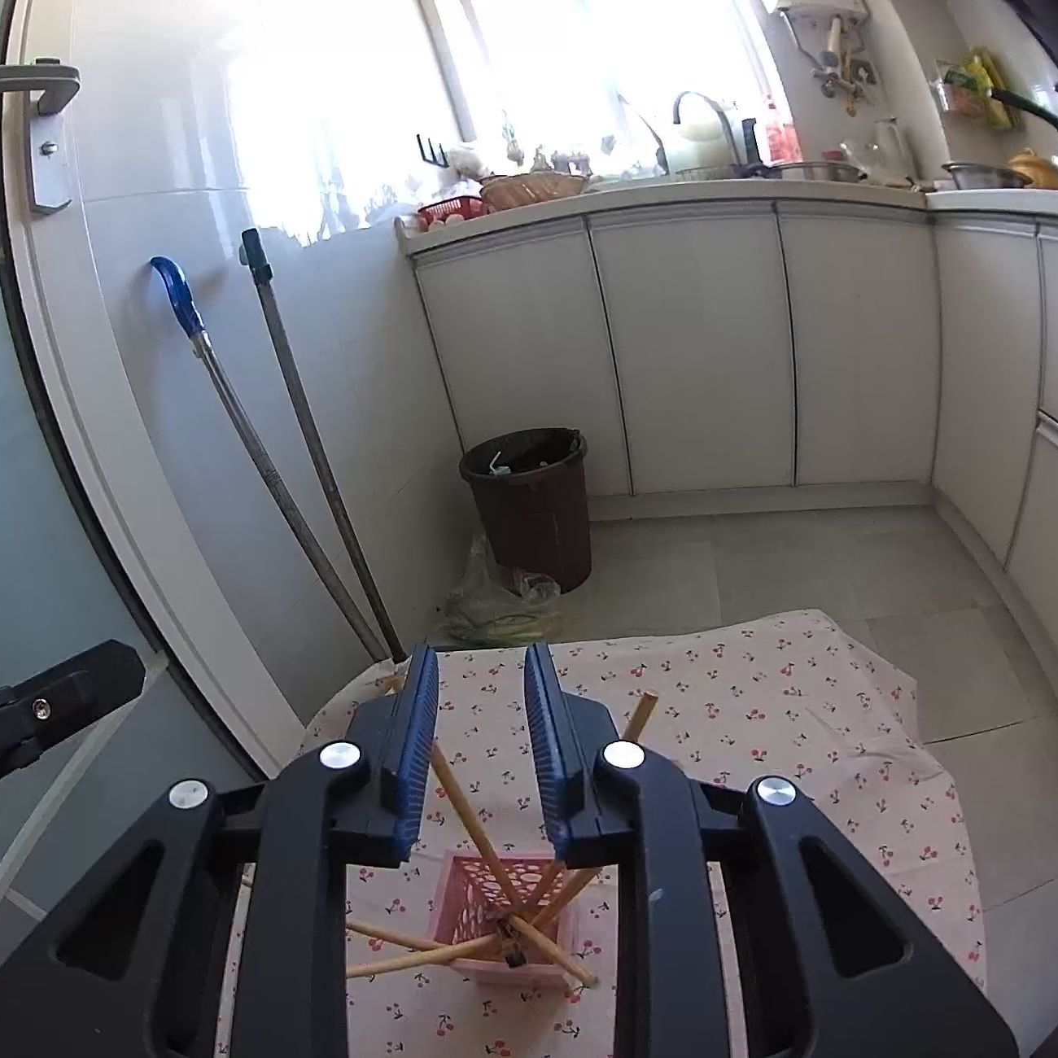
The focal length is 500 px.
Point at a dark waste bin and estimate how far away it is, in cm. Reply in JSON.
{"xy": [531, 509], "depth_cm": 93.6}
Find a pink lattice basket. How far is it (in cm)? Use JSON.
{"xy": [469, 894], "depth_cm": 25.3}
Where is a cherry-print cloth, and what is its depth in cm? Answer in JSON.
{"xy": [771, 696], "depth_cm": 38.9}
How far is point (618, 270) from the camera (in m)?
0.898
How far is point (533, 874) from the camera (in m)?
0.245
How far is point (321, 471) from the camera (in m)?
0.615
